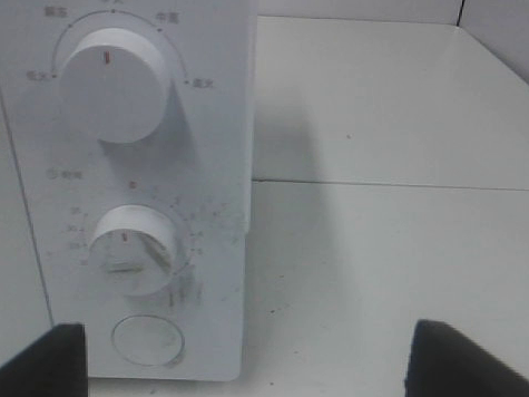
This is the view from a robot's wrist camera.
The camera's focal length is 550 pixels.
Please say if the round button at pixel (x=145, y=339) is on the left or right of the tool.
Answer: Left.
What's the remaining forward stroke to the round button at pixel (x=145, y=339)? [centimeters]
Answer: 14.0 centimeters.
